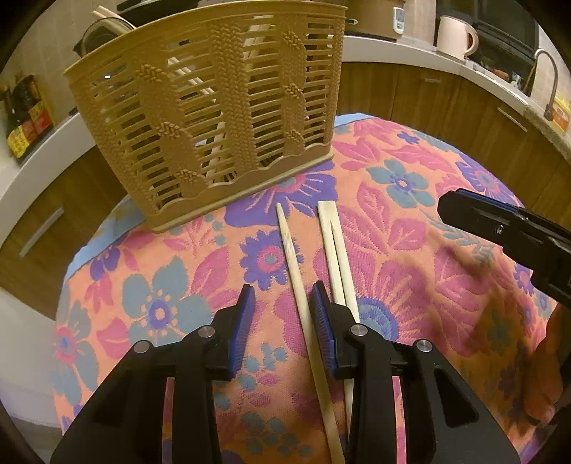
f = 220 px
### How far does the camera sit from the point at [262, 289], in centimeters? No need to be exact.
13

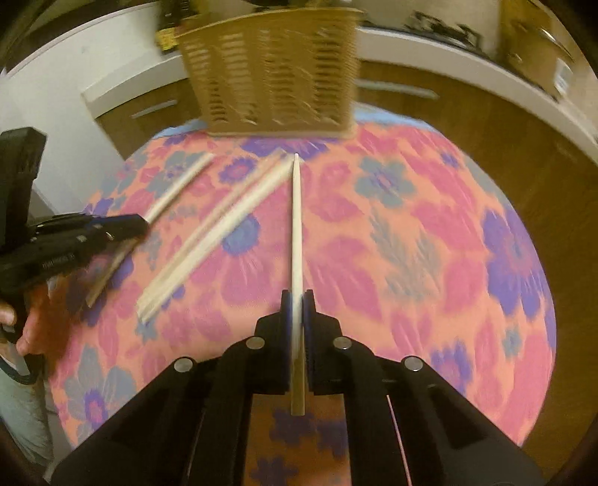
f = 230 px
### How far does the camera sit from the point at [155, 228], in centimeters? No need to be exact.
19

